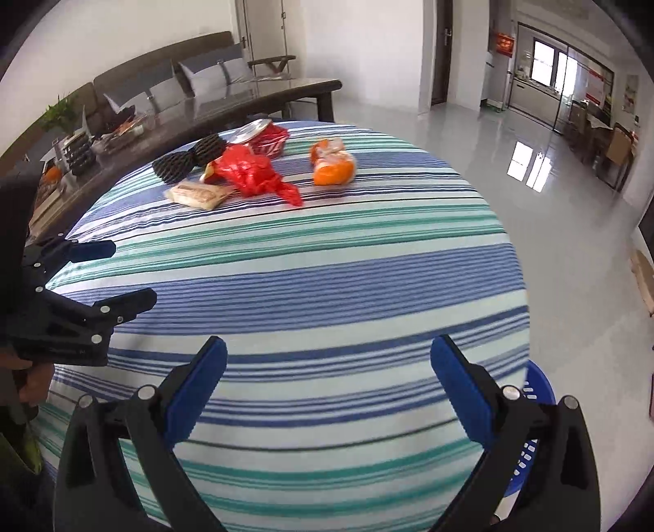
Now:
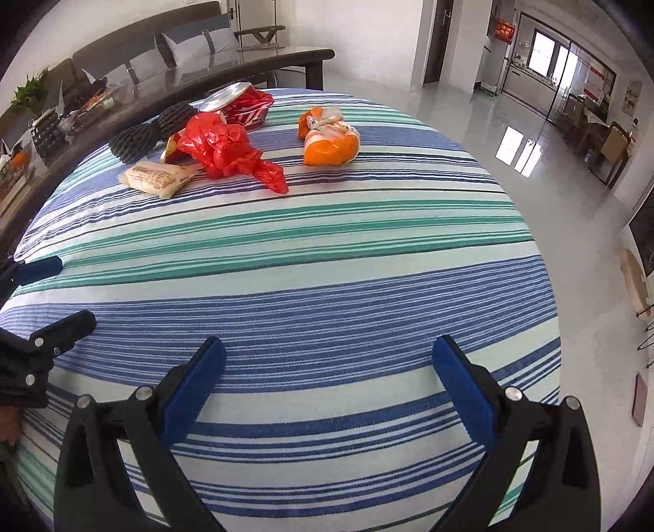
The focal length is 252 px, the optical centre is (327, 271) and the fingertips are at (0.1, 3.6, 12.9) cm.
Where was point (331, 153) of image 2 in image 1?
[334, 176]
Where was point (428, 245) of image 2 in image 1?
[407, 237]
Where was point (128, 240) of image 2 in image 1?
[176, 239]
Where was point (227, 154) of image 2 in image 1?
[257, 177]
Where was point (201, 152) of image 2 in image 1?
[236, 175]
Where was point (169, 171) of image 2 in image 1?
[210, 189]
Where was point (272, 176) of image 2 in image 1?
[291, 194]
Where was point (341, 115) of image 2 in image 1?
[342, 145]
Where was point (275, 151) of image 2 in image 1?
[293, 175]
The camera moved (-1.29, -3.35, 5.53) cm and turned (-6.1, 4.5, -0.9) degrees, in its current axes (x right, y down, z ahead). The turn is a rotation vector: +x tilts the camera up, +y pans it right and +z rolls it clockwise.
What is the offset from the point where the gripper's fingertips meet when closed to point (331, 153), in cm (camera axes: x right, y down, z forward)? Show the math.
Match in image 1: (334, 176)
Lens distortion: small
Corrected for the turn = (334, 176) rotated by (6.1, -4.5, 0.9) degrees = (316, 144)
Shift in x = 316 − 331 = -15 px
Pixels from centre = 316 − 327 = -11 px
Depth = (focal length × move right − pixels from centre × move ahead) / shift = (252 × (-1.29) − (-11) × 5.53) / (-15) = (-325.08 − (-60.83)) / (-15) = -264.25 / (-15) = 17.6 cm
Right of the camera ≈ 0.3 cm
Down from the camera ≈ -8.9 cm
Offset = (right, down, depth) − fingertips = (0.3, -8.9, 17.6) − (0.1, 3.6, 12.9) = (0.2, -12.5, 4.7) cm
Is that point where the fingertips would close? no
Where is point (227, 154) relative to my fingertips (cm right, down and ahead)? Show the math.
Match in image 1: (257, 177)
Lens distortion: too large to triangulate
Depth ≈ 16.7 cm
Right of the camera ≈ -7.6 cm
Down from the camera ≈ -8.9 cm
Offset = (right, down, depth) − fingertips = (-7.6, -8.9, 16.7) − (0.1, 3.6, 12.9) = (-7.7, -12.5, 3.8) cm
Is that point where the fingertips would close? no
